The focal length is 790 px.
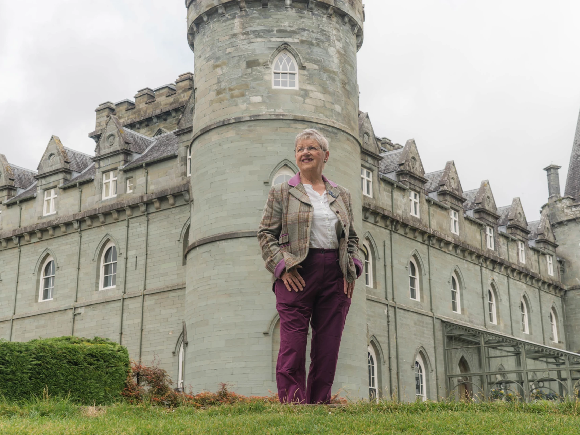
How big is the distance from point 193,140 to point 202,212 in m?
2.62

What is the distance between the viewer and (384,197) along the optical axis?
30.0 metres

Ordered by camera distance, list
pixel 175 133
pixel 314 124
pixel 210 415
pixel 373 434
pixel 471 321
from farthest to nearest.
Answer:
pixel 471 321 → pixel 175 133 → pixel 314 124 → pixel 210 415 → pixel 373 434

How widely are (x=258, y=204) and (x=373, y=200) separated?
27.7ft

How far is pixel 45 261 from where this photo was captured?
3114cm

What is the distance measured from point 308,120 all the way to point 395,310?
9.52m

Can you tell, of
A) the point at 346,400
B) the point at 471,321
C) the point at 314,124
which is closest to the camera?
the point at 346,400

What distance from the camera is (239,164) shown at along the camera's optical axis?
72.9ft

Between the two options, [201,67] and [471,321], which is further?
[471,321]

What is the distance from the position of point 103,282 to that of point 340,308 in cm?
2240

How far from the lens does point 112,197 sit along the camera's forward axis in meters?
29.4

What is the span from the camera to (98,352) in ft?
50.6

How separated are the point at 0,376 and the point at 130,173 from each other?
1620 centimetres

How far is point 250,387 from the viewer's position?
2007 centimetres

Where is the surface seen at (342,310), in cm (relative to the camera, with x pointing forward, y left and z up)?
(773, -51, -91)

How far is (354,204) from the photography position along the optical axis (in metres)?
23.4

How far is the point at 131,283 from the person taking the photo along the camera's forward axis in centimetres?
2756

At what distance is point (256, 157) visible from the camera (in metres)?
22.1

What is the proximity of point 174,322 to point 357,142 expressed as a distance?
8.24 m

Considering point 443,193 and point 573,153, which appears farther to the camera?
point 573,153

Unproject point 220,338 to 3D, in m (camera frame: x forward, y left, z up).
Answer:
(20.76, 1.84, -3.19)

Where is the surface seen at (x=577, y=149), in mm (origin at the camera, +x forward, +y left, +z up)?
(43808, -15878, 3749)
